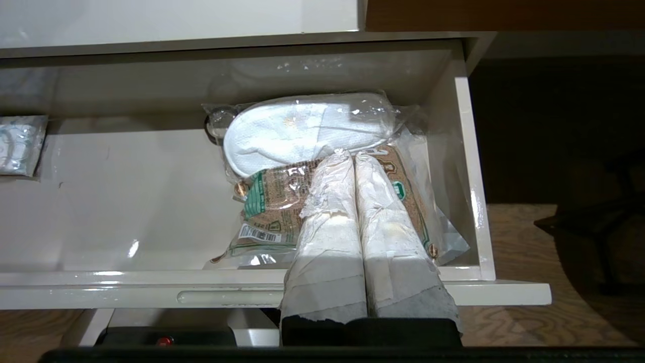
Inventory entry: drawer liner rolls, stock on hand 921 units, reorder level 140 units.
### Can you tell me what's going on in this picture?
A gripper with two fingers wrapped in whitish tape reaches over an open drawer holding a few plastic-wrapped packages.

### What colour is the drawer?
White

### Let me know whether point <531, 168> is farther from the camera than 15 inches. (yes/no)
Yes

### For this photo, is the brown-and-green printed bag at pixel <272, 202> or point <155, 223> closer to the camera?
Closer: the brown-and-green printed bag at pixel <272, 202>

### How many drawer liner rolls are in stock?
921 units

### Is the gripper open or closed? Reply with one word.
Closed

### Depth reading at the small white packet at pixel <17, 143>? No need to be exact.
The camera is 21 inches from the small white packet at pixel <17, 143>.

